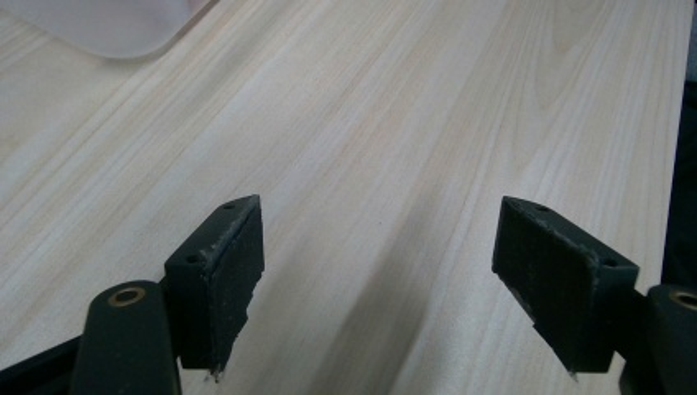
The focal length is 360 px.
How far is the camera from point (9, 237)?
0.116 metres

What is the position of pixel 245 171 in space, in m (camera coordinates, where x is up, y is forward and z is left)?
(0.010, 0.137, 0.039)

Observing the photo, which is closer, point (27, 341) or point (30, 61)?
point (27, 341)

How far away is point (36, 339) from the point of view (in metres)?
0.106

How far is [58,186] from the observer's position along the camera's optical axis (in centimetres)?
12.4

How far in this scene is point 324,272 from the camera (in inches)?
5.01

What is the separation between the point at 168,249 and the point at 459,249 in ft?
0.348

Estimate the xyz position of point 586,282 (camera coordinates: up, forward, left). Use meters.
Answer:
(-0.015, 0.065, -0.044)

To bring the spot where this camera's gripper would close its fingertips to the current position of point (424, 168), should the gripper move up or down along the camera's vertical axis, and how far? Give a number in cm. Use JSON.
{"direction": "up", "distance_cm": 2.0}

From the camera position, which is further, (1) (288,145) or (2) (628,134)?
(2) (628,134)

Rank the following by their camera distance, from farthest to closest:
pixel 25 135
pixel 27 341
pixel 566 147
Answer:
pixel 566 147 > pixel 25 135 > pixel 27 341

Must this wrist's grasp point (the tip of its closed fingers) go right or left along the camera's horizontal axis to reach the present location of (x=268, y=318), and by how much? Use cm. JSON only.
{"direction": "left", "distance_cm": 3.6}

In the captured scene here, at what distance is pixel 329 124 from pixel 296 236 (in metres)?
0.050

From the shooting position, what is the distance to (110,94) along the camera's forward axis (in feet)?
0.461

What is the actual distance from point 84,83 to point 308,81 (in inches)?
3.49

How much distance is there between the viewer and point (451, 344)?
0.408 ft

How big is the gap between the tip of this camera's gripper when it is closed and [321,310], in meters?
0.037

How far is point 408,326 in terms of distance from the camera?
124mm

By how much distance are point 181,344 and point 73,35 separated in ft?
0.477

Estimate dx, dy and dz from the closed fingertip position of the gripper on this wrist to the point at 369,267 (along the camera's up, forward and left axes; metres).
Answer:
(-0.018, 0.017, 0.002)

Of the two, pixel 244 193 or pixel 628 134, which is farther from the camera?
pixel 628 134

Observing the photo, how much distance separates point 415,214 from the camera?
0.141 m

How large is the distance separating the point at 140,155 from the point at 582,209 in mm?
182

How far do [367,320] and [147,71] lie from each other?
132 millimetres

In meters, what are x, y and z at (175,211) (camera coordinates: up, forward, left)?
(-0.005, 0.127, 0.062)

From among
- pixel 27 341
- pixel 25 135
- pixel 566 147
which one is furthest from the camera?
pixel 566 147

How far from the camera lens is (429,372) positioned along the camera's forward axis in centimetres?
12.0
